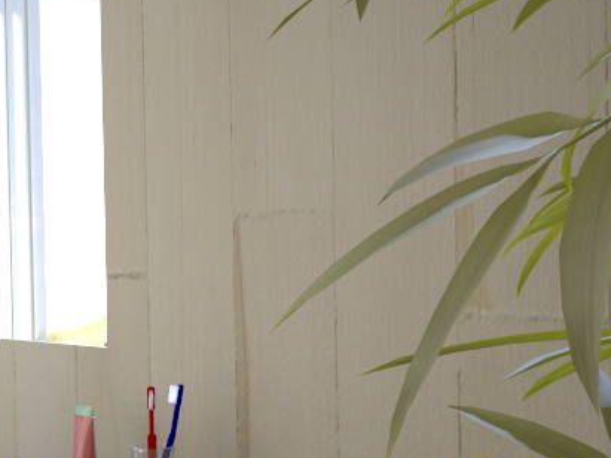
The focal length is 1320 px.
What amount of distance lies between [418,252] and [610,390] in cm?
78

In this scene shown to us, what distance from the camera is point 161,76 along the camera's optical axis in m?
1.82

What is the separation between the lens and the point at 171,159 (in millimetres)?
1809

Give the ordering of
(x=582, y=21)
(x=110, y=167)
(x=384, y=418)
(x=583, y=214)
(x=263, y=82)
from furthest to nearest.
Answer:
(x=110, y=167) → (x=263, y=82) → (x=384, y=418) → (x=582, y=21) → (x=583, y=214)

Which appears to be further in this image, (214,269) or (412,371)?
(214,269)

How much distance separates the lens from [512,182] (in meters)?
1.41

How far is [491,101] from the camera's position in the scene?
1426 millimetres

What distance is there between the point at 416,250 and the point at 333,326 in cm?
16

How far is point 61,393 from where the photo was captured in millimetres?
2010

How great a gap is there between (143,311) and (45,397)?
299 millimetres

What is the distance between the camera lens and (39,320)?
6.76 feet

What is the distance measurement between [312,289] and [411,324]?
1.02 metres

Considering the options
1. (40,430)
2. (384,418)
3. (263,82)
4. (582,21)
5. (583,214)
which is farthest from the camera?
(40,430)

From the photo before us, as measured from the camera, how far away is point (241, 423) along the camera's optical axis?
5.61ft

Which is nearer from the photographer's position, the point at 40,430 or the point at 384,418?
the point at 384,418

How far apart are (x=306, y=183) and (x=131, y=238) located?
0.36 meters

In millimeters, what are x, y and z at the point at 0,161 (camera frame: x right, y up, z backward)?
(-502, 113, -2138)

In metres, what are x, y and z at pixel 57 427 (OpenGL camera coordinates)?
(-0.39, -0.31, -2.02)

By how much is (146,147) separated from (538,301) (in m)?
0.68

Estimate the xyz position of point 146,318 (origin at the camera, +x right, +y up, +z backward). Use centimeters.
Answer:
(-22, -13, -185)

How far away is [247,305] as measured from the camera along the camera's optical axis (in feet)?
5.58

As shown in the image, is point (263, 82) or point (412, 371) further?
point (263, 82)

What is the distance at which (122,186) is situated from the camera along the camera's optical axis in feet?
6.20
